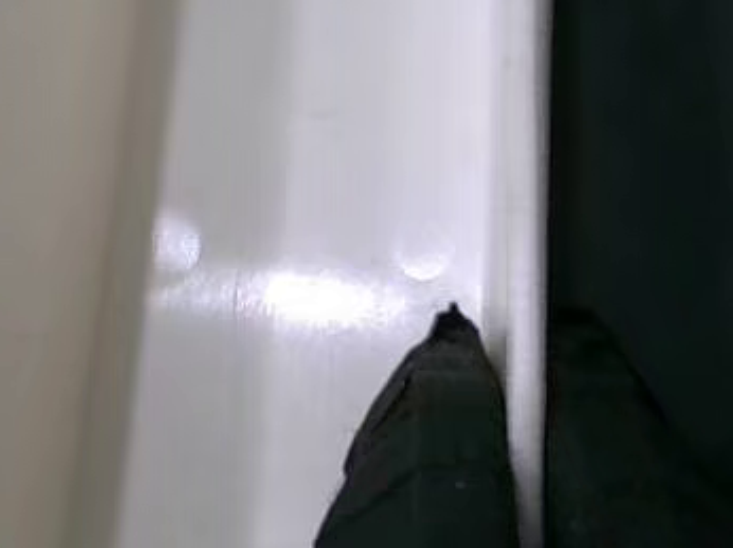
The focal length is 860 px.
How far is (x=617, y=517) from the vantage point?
64 mm

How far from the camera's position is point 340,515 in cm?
7.1

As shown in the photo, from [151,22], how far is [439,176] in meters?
0.06

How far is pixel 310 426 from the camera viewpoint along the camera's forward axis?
12.2 centimetres

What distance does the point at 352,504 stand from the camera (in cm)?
7.0

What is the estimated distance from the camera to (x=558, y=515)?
6.8cm

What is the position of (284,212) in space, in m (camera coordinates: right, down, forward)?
(-0.012, -0.009, 0.130)

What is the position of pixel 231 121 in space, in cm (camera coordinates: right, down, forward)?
(-2.2, -2.5, 14.2)

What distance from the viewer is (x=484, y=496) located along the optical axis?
0.07m

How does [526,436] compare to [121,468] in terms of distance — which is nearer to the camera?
[526,436]

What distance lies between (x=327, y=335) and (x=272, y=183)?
25 mm

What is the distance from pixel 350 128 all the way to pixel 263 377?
1.52 inches

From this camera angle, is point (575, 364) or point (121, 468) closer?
point (575, 364)

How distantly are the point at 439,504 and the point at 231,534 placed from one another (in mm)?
66

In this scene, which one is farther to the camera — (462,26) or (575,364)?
(462,26)

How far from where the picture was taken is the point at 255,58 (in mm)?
140

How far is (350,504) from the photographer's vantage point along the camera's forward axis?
0.07 meters

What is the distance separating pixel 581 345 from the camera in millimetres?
79

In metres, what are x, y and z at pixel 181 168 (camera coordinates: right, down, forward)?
(-0.029, -0.017, 0.137)

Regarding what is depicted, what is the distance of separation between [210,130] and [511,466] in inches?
3.37
